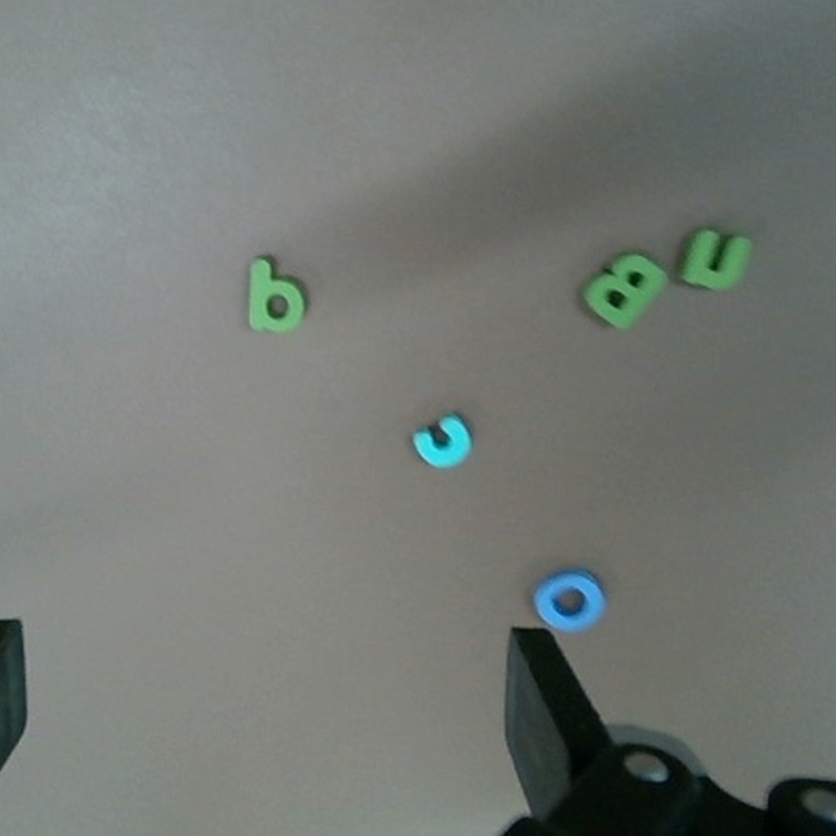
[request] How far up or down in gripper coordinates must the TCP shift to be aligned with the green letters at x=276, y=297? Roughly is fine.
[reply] Up 7 centimetres.
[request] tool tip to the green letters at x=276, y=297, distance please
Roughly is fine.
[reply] 23 centimetres.
